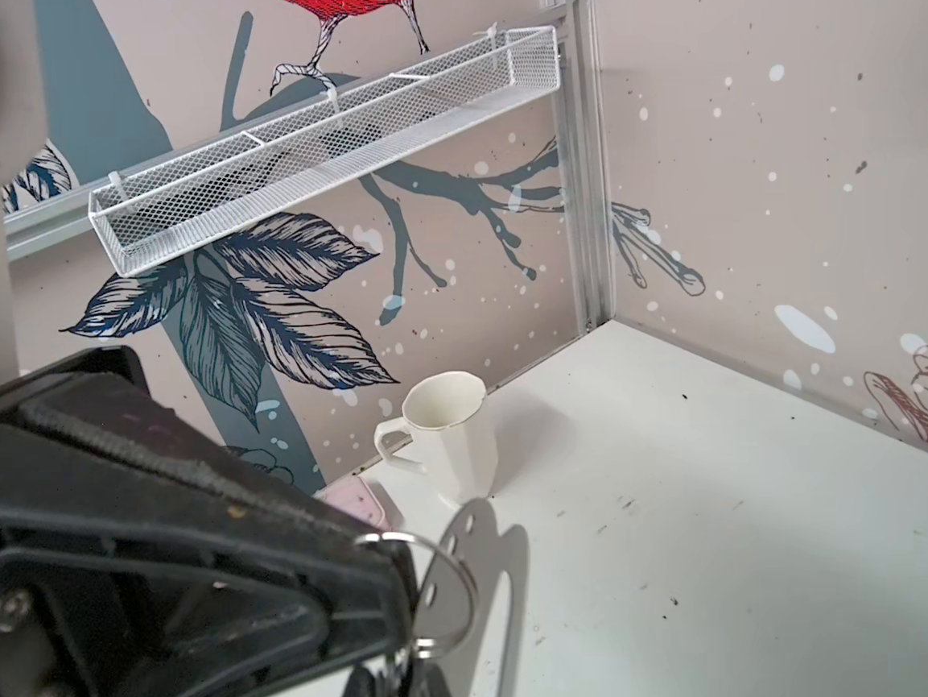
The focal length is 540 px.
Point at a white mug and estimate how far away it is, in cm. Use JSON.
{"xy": [455, 390], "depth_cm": 55.1}
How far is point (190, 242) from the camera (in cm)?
44.8
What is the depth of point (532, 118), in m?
0.67
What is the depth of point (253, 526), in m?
0.09
